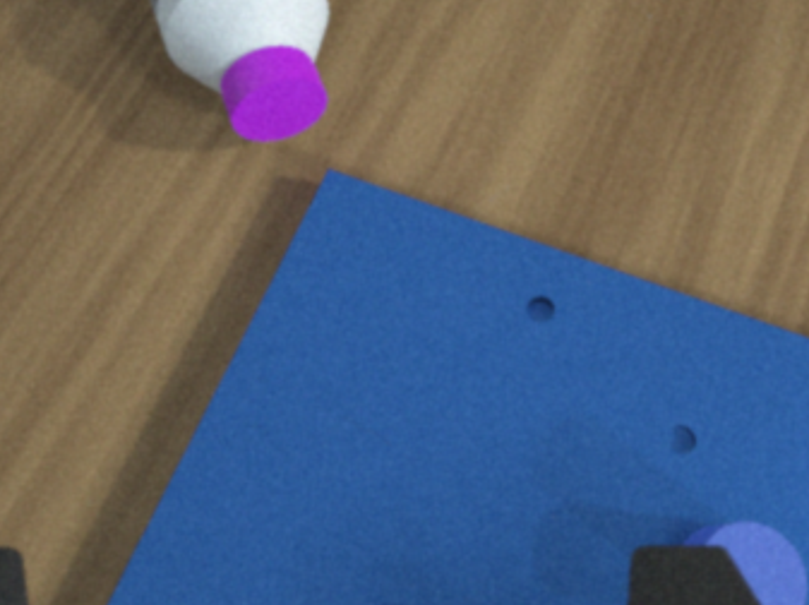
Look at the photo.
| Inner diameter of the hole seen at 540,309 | 0.3 in |
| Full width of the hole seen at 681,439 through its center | 0.3 in |
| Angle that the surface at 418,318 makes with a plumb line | 90° |
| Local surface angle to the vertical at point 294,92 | 1° |
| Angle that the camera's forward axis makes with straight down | 18° |
